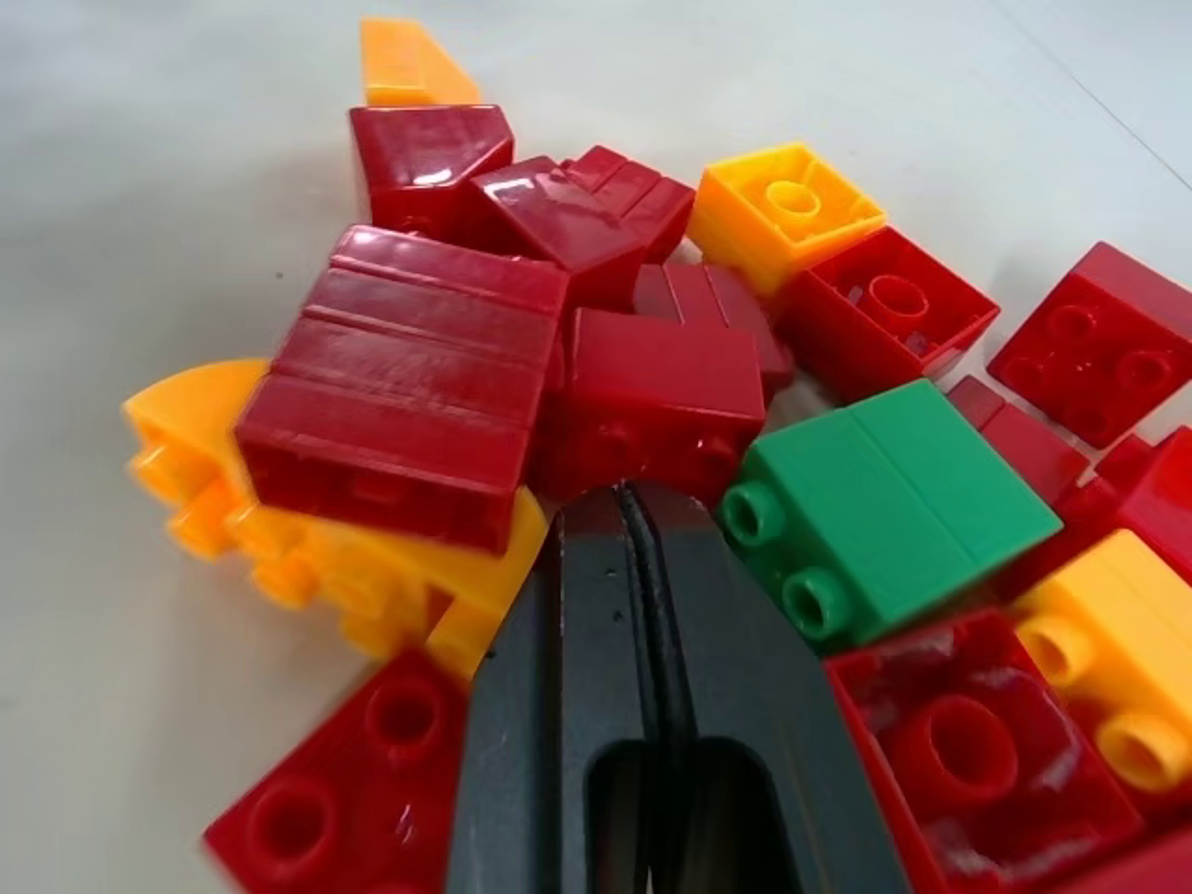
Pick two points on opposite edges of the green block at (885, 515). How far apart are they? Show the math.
Real size ≈ 3.2 cm
Edges: (820, 415), (943, 604)
Size in the image = √((943 − 820)² + (604 − 415)²) = 225 px
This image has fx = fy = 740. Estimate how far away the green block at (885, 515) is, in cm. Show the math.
Distance from the camera = focal length × real size / size in the image = 740 × 3.2 / 225 = 10.5 cm
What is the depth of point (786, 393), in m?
0.149
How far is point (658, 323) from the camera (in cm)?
12.0
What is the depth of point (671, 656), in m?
0.063
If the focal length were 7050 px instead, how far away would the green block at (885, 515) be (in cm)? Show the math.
Distance from the camera = focal length × real size / size in the image = 7050 × 3.2 / 225 = 100.3 cm
